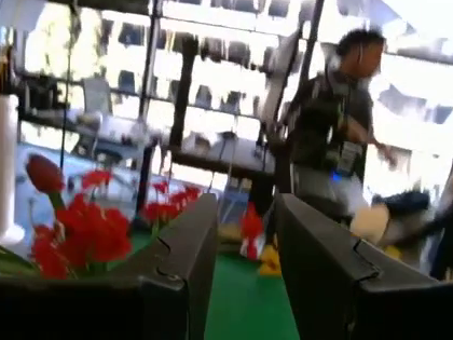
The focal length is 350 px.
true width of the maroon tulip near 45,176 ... 30mm
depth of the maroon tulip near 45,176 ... 369mm
